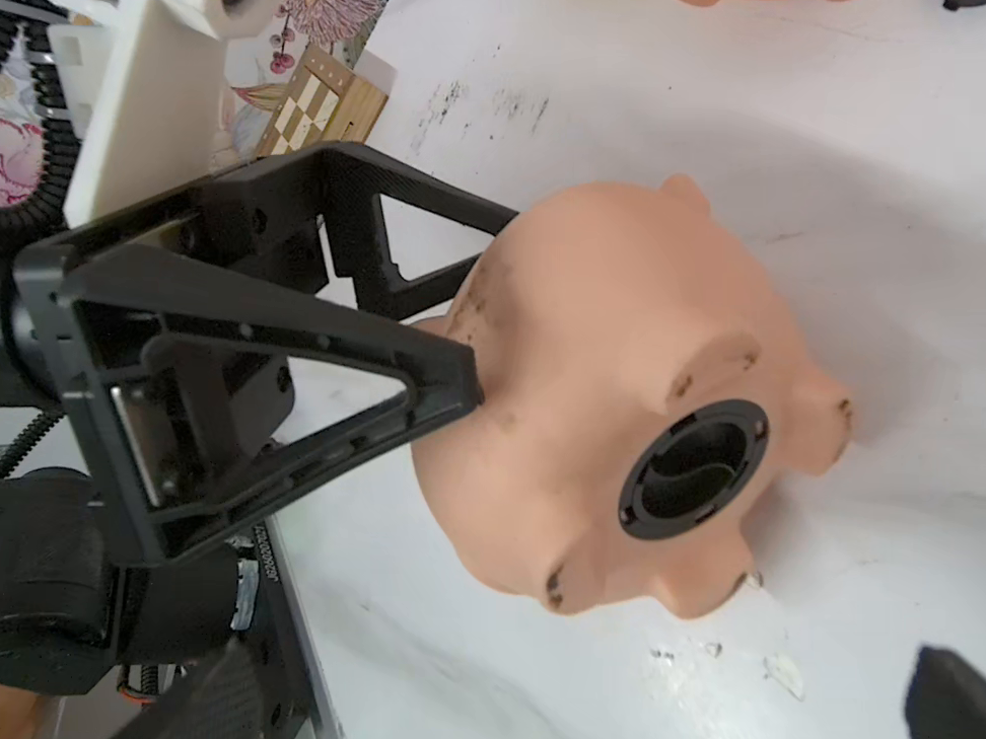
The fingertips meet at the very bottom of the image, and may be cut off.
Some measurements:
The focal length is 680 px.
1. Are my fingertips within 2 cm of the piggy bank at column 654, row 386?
no
